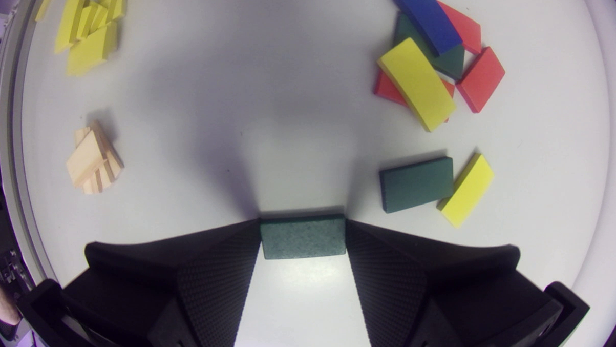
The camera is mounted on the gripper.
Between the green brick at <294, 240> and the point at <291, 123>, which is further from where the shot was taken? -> green brick at <294, 240>
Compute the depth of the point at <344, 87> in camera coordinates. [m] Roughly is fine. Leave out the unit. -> 0.10
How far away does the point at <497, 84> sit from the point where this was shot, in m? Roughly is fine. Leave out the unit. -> 0.10
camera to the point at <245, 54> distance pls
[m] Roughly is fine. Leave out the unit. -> 0.10
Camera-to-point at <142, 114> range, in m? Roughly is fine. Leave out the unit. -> 0.10
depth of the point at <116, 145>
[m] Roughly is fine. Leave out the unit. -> 0.10
